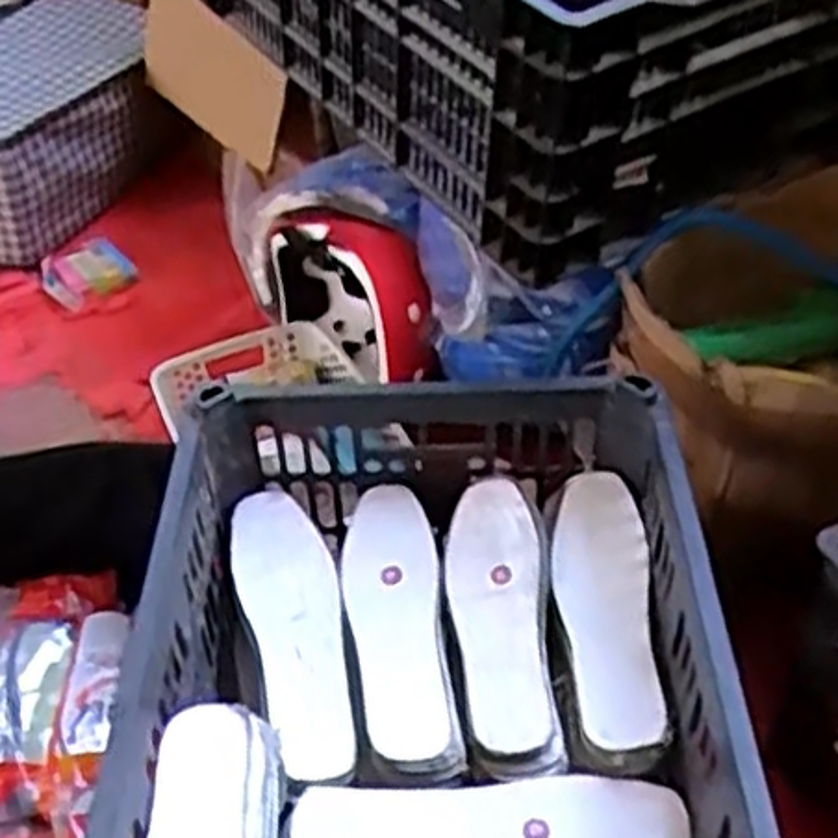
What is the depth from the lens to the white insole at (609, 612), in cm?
78.6
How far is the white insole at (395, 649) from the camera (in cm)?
79.7
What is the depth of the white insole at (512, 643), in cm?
78.1
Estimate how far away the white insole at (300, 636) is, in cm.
80.6
